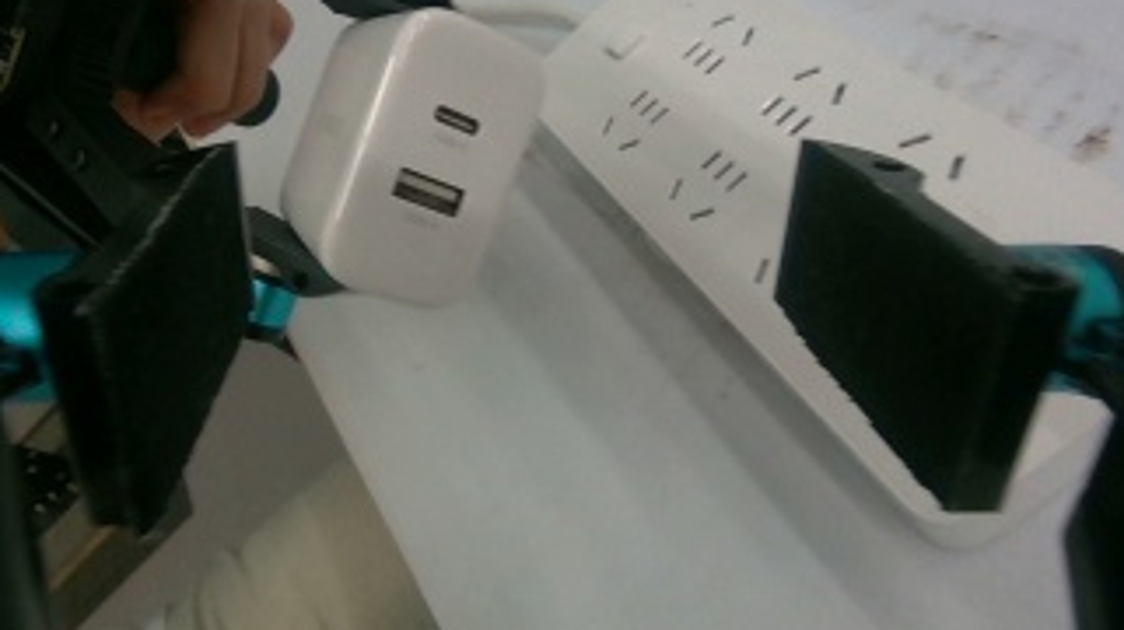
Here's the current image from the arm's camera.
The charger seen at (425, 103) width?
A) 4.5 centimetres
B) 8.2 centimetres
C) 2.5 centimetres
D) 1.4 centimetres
A
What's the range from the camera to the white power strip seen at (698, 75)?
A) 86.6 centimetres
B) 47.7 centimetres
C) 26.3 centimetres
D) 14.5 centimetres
C
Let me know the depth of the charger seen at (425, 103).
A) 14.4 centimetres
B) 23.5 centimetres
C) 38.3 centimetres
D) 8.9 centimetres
A
